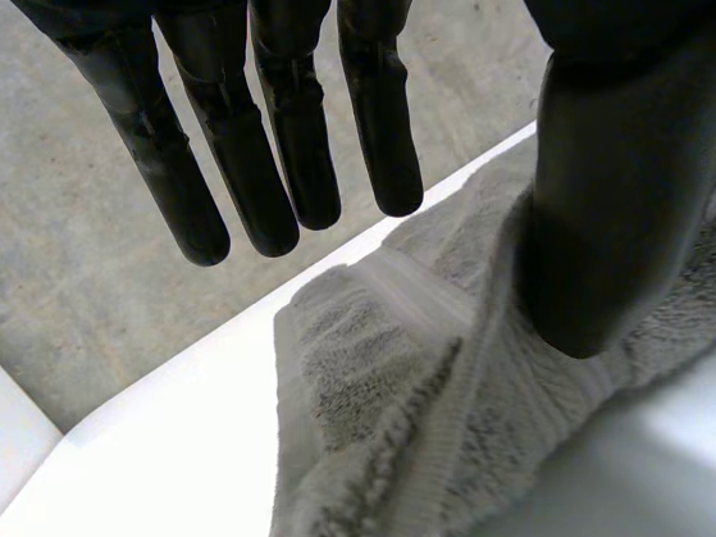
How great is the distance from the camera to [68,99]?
0.527 m

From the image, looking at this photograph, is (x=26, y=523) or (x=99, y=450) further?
(x=99, y=450)

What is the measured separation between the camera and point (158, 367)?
0.575 metres

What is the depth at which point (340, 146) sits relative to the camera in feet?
1.937

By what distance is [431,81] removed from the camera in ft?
1.979

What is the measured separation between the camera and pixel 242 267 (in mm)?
586

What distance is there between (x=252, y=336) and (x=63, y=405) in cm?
26.6

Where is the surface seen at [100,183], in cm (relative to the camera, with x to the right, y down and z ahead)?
(-27.4, -9.0, 54.3)

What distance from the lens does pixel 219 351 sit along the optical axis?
0.488 m

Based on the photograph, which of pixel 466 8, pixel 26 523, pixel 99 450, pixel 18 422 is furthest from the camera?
pixel 466 8

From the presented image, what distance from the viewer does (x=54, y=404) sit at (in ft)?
1.842

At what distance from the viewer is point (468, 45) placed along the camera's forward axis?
607mm

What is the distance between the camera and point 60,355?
55.8cm

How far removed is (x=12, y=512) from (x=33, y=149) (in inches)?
13.67

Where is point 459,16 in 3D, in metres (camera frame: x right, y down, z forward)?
(0.120, -0.298, 0.600)

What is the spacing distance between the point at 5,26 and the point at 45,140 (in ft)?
0.360

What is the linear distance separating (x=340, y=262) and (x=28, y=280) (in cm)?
33.3

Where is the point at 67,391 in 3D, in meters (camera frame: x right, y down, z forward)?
(-0.326, 0.139, 0.564)

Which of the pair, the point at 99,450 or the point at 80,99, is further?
the point at 80,99

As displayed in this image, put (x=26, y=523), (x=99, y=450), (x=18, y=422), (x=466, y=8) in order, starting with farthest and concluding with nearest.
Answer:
(x=466, y=8), (x=18, y=422), (x=99, y=450), (x=26, y=523)

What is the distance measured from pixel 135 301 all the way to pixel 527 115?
522 mm

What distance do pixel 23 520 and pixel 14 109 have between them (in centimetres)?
39.2

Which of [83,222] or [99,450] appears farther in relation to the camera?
[83,222]
